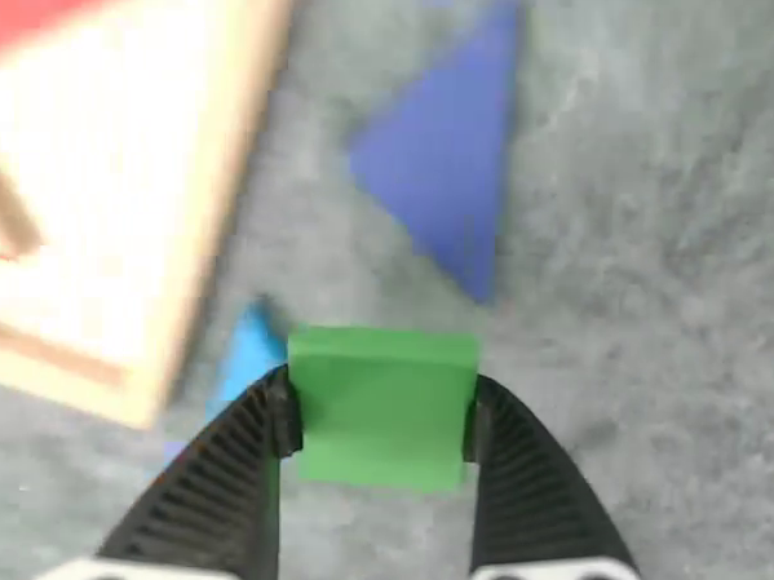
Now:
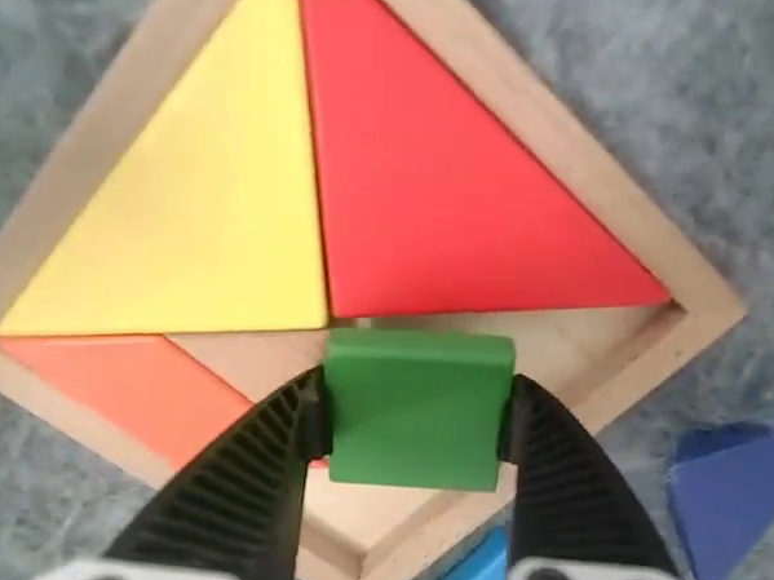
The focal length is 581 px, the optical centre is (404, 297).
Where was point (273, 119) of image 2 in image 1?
out of view
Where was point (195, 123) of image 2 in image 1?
out of view
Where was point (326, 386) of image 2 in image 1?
on the gripper
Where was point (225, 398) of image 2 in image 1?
out of view
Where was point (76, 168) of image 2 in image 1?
out of view
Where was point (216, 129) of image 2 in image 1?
out of view
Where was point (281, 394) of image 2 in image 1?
on the gripper
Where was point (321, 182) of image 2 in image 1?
out of view
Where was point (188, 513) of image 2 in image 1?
on the gripper
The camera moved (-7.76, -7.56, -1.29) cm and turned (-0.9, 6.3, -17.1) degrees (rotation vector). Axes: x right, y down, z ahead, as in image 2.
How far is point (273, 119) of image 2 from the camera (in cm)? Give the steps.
In image 1: out of view, so can't triangulate
Estimated depth: about 10.7 cm
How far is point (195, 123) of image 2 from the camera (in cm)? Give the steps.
In image 1: out of view, so can't triangulate
Estimated depth: about 10.7 cm
